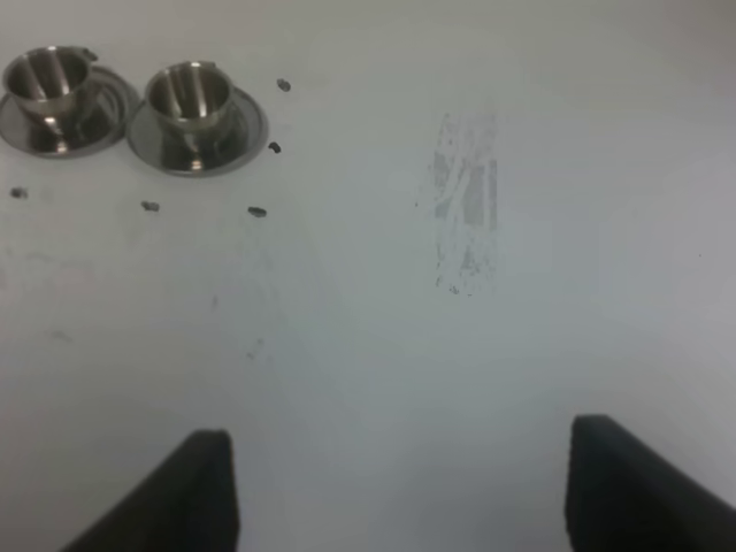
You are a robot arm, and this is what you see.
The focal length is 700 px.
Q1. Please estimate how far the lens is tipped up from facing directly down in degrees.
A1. 36 deg

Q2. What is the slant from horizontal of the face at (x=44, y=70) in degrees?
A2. 48 deg

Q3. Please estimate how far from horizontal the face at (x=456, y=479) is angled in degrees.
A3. 0 deg

